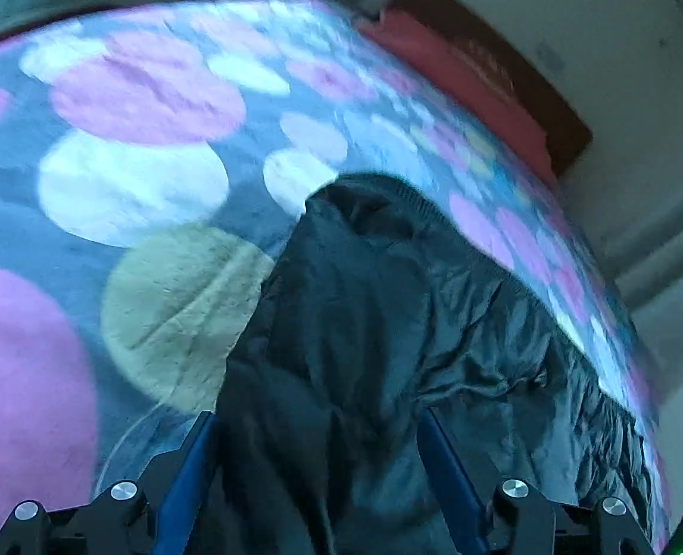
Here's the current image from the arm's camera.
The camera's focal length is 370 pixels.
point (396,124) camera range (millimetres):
540
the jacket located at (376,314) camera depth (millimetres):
161
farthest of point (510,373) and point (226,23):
point (226,23)
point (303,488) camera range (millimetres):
106
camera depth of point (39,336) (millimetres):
113
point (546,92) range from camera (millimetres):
1455
